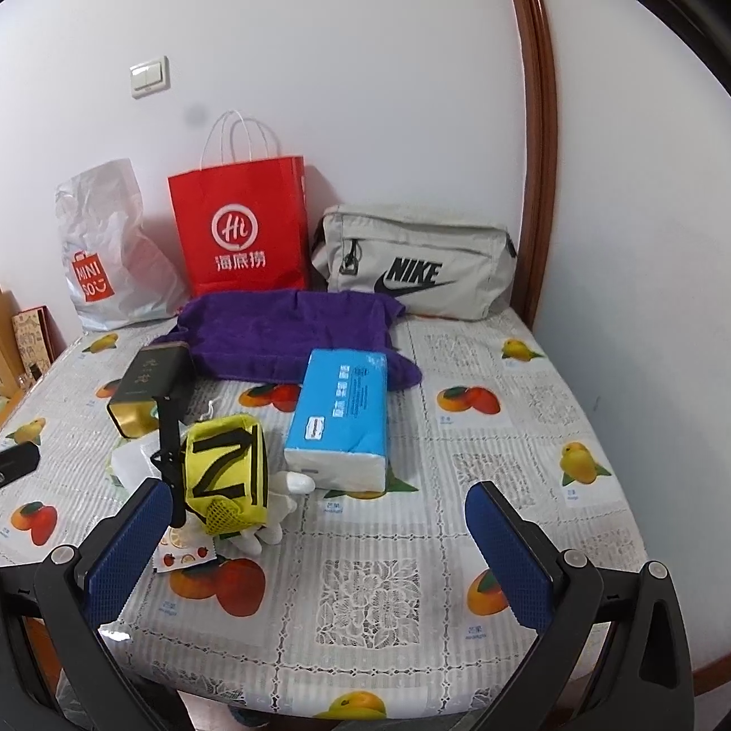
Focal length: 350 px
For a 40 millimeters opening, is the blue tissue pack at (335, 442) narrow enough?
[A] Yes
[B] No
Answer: B
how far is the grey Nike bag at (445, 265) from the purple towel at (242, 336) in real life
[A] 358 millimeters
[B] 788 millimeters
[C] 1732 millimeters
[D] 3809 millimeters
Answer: A
